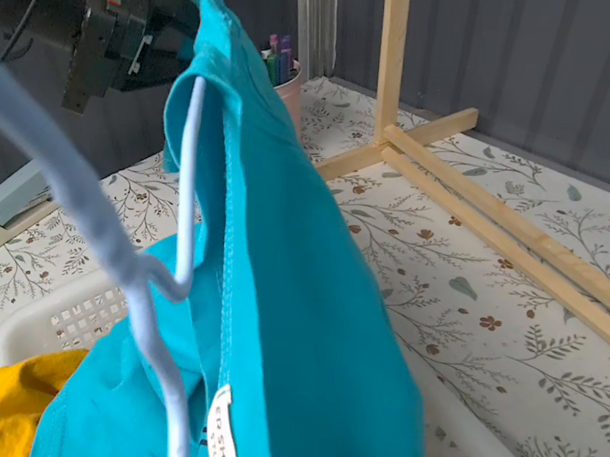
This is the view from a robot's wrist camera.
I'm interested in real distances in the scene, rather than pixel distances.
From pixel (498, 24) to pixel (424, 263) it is 0.32 metres.
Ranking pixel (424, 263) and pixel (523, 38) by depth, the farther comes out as pixel (523, 38).
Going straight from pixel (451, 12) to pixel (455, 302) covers 0.40 metres.
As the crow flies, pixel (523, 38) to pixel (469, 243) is 0.26 metres.
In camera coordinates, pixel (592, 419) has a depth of 0.43 metres.
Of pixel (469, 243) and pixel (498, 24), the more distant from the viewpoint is pixel (498, 24).
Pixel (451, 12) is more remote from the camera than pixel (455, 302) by 0.23 metres.
